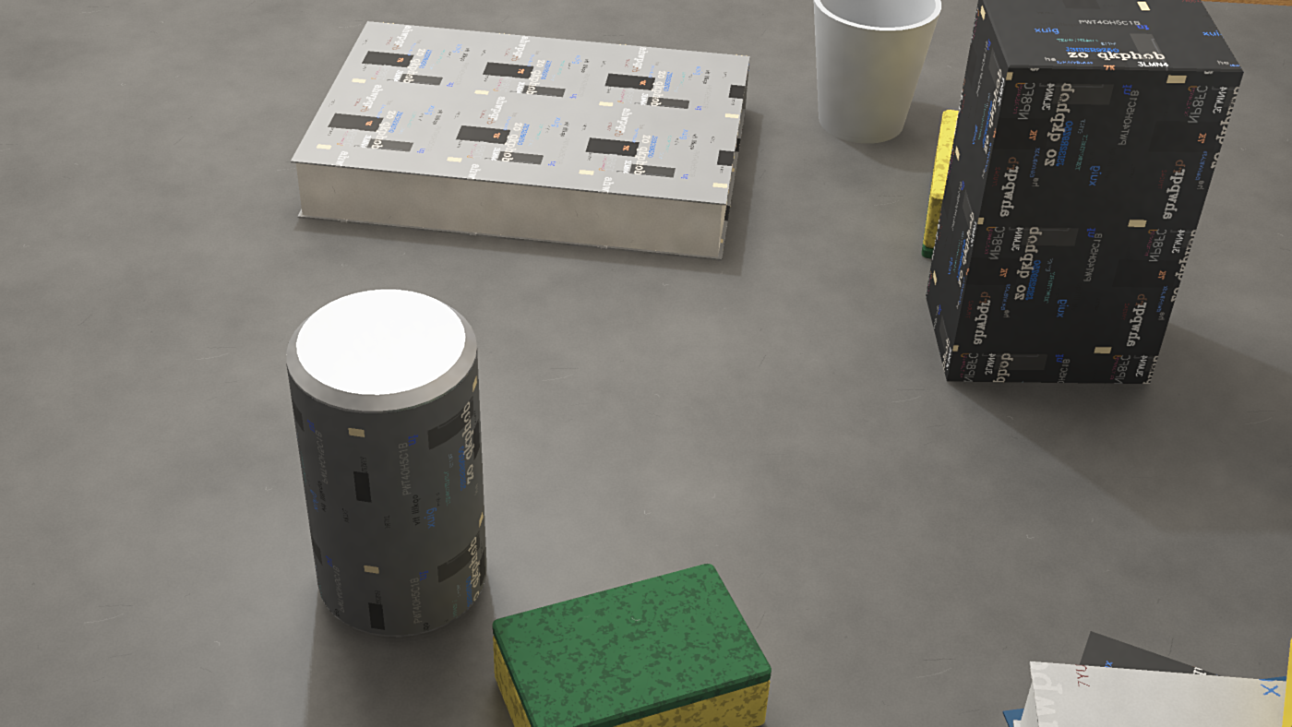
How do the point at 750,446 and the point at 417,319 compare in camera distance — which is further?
the point at 750,446

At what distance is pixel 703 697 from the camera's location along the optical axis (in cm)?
56.9

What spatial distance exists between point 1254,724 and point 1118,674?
0.144 ft

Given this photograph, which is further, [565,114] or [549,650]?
[565,114]

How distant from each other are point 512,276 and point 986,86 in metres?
0.25

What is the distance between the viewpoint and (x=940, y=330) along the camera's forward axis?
0.76 metres

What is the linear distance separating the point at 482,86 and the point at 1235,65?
15.52 inches

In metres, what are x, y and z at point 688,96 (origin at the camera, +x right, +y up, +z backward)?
(0.023, 0.143, -0.872)

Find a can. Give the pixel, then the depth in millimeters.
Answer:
(391, 459), 559 millimeters

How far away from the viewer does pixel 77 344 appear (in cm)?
75.0

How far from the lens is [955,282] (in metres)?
0.73

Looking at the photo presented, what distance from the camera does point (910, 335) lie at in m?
0.78

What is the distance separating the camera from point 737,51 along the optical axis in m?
0.98

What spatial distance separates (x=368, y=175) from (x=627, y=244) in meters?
0.13

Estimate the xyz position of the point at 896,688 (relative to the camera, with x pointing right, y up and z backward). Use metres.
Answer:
(0.094, -0.122, -0.611)

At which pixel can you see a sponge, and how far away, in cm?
(635, 658), 57.7 cm

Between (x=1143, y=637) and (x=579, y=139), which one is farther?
(x=579, y=139)

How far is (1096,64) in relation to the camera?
647 mm

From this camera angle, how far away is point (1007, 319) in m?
0.73
